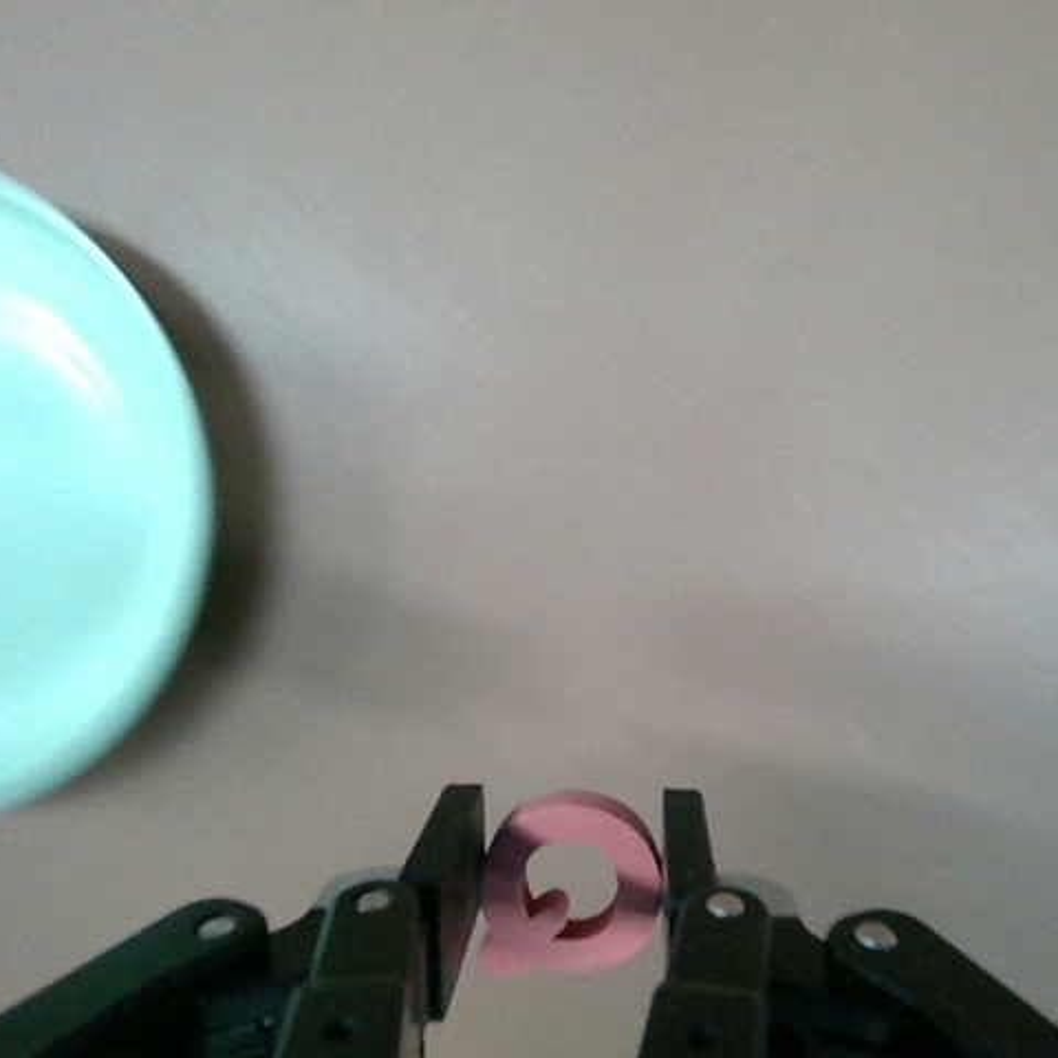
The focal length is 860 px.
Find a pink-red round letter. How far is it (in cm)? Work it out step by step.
Pixel: (629, 909)
Edge pixels: (573, 790), (573, 970)
Apparent size = 970 - 790 = 180 px
True size ≈ 3.2 cm
Distance from the camera = focal length × true size / apparent size = 860 × 3.2 / 180 = 15.3 cm
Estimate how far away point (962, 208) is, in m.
0.263
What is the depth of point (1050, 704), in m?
0.271
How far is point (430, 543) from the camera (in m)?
0.273
